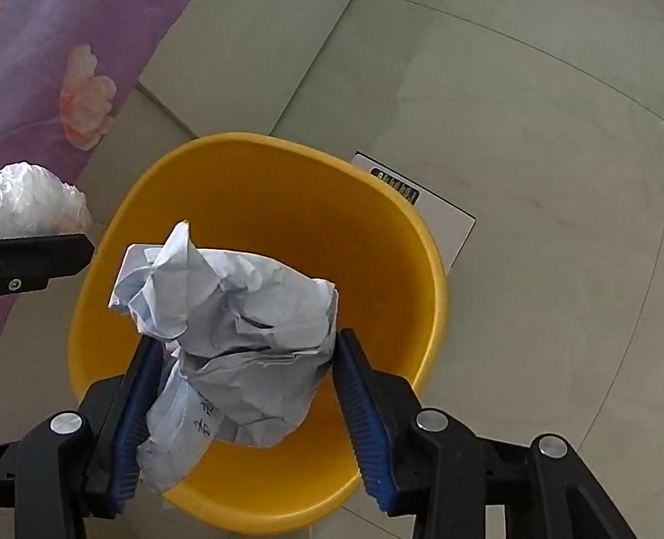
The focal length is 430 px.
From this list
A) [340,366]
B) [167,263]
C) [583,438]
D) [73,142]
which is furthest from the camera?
[583,438]

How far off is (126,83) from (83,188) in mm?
148

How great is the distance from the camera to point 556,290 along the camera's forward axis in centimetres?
54.8

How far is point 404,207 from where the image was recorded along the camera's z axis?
217mm

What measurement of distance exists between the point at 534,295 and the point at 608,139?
0.29 meters

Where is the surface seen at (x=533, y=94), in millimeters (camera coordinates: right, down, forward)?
(340, -270, 594)

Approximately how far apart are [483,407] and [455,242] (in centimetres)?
24.4

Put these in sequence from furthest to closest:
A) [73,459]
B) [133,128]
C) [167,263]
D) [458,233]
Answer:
1. [458,233]
2. [133,128]
3. [167,263]
4. [73,459]

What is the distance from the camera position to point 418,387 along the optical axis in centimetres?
19.9

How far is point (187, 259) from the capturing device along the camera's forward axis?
0.286 feet

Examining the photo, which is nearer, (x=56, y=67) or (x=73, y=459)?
(x=73, y=459)

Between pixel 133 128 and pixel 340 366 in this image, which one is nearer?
pixel 340 366

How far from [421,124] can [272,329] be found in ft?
1.93

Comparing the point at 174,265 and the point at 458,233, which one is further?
the point at 458,233

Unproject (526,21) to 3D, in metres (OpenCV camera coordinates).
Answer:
(0.374, -0.424, 0.611)

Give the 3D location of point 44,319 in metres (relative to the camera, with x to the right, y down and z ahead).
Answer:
(-0.312, 0.062, 0.388)

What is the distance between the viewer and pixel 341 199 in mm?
270

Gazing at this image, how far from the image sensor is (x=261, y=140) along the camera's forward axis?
236 mm

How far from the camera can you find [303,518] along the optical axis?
199 millimetres

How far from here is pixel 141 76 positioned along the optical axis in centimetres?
35.9

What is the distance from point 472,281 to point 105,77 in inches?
19.87

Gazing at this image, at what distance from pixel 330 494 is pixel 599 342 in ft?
1.67

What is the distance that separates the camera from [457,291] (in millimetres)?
574
